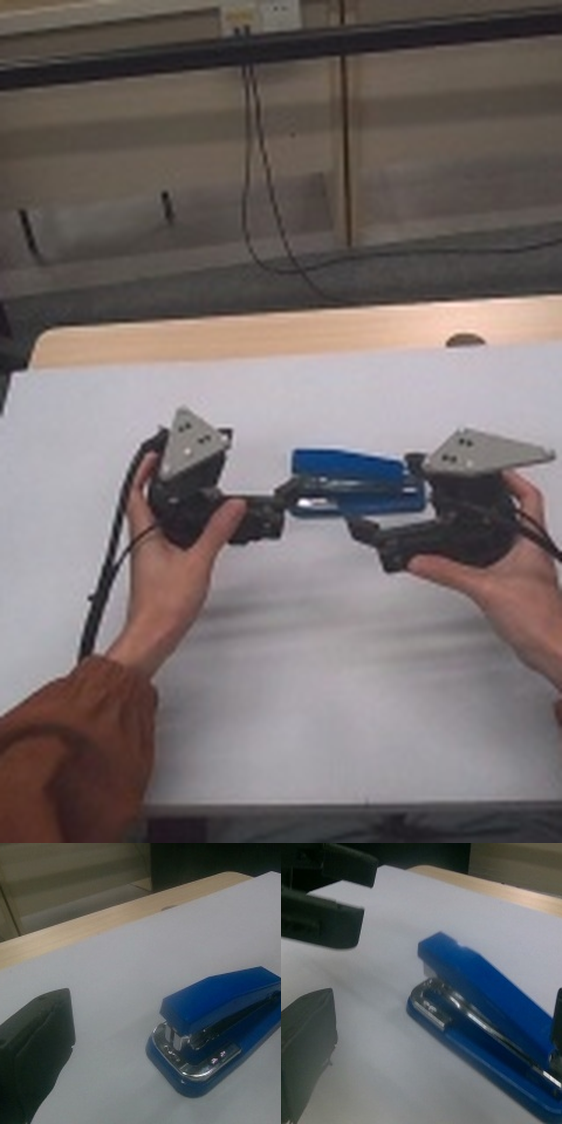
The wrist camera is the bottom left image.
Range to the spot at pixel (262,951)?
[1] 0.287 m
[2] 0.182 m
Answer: 1
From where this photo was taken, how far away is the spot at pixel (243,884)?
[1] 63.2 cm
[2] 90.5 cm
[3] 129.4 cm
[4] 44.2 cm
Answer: 4
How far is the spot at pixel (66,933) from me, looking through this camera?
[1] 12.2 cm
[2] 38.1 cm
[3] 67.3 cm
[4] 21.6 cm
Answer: 2
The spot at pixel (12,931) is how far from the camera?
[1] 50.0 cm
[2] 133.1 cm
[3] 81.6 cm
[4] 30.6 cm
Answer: 2
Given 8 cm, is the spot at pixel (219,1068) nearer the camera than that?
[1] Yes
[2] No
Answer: 2
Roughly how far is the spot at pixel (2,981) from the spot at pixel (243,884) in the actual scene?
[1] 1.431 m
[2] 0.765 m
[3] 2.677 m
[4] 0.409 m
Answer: 4
